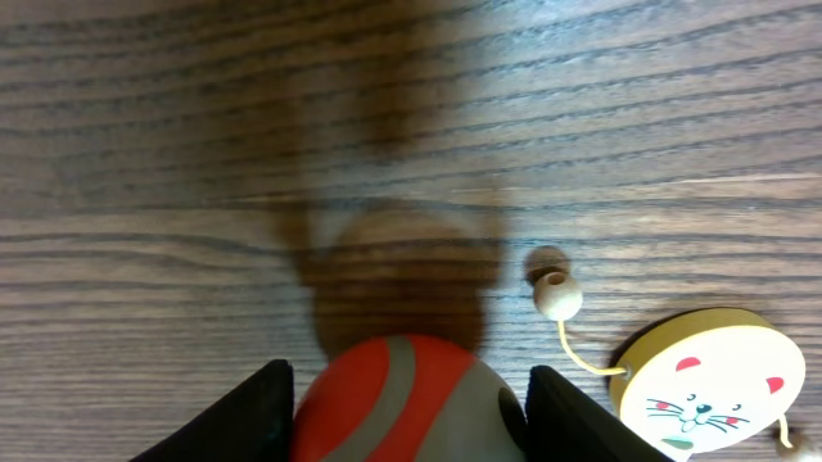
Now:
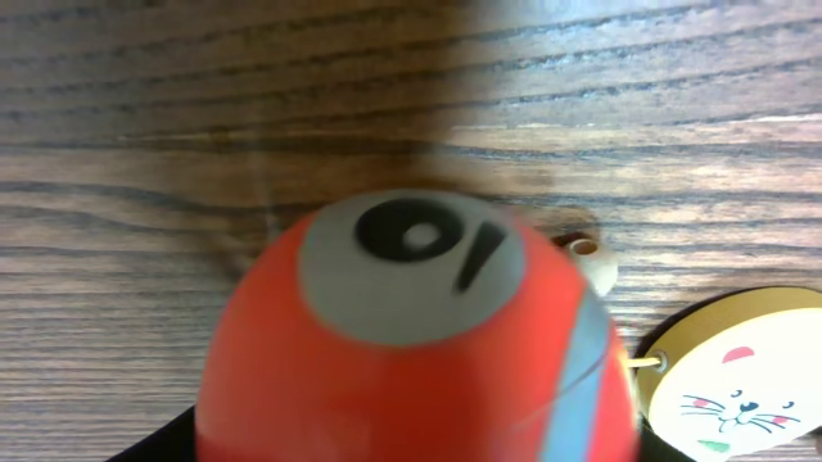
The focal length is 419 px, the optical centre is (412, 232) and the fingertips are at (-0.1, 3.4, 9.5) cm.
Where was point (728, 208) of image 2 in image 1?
[669, 246]
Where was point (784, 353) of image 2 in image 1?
[726, 362]
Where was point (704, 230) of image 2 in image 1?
[652, 263]
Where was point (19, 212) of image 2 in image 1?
[121, 255]
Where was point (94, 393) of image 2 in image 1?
[158, 402]
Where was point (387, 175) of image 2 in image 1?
[403, 225]
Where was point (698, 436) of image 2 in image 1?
[664, 436]
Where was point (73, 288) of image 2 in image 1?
[152, 313]
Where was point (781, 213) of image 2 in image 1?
[711, 250]
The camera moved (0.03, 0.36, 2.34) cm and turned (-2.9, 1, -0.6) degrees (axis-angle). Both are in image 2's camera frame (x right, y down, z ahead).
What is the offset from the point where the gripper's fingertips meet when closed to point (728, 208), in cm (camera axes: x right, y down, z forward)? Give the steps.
In image 1: (669, 246)
Lens distortion: small
Corrected for the turn = (669, 246) rotated by (2.9, -1, 0.6) degrees = (659, 227)
Shift in x = 659 - 728 = -69 px
Pixels from centre = 659 - 412 = 247 px
Depth = (focal length * move right - pixels from centre * move ahead) / shift = (419 * 0.03 - 247 * 2.34) / (-69) = (12.57 - 577.98) / (-69) = -565.41 / (-69) = 8.2 cm
Right of the camera = (x - centre x) * depth / focal length = (728 - 412) * 8.2 / 419 = 6.2 cm
Down from the camera = (y - centre y) * depth / focal length = (208 - 232) * 8.2 / 419 = -0.5 cm
From the fingertips = (right, down, depth) - fingertips = (6.2, -0.5, 8.2) - (-0.1, 3.4, 9.5) = (6.3, -3.9, -1.3) cm
Is that point where the fingertips would close? no
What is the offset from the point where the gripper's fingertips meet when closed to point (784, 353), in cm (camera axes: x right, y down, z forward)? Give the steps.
In image 1: (726, 362)
Lens distortion: small
Corrected for the turn = (726, 362) rotated by (2.9, -1, 0.6) degrees = (709, 341)
Shift in x = 709 - 784 = -75 px
Pixels from centre = 709 - 412 = 297 px
Depth = (focal length * move right - pixels from centre * move ahead) / shift = (419 * 0.03 - 297 * 2.34) / (-75) = (12.57 - 694.98) / (-75) = -682.41 / (-75) = 9.1 cm
Right of the camera = (x - centre x) * depth / focal length = (784 - 412) * 9.1 / 419 = 8.1 cm
Down from the camera = (y - centre y) * depth / focal length = (353 - 232) * 9.1 / 419 = 2.6 cm
From the fingertips = (right, down, depth) - fingertips = (8.1, 2.6, 9.1) - (-0.1, 3.4, 9.5) = (8.2, -0.8, -0.4) cm
Is that point where the fingertips would close? no
